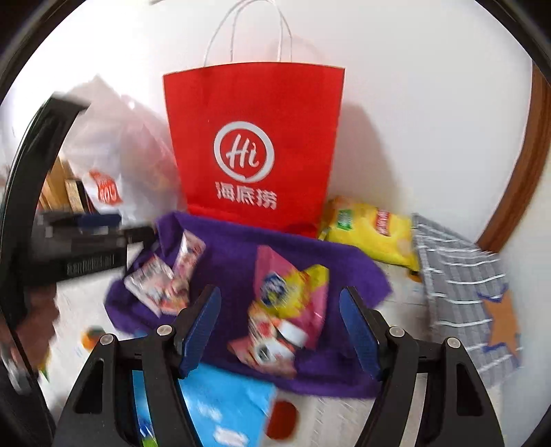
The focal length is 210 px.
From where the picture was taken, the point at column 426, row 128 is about 271 mm away.
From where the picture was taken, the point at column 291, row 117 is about 204 mm away.
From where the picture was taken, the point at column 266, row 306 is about 218 mm away.
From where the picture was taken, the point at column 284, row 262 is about 244 mm away.
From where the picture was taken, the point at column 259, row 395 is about 142 mm away.
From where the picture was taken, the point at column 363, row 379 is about 170 mm away.
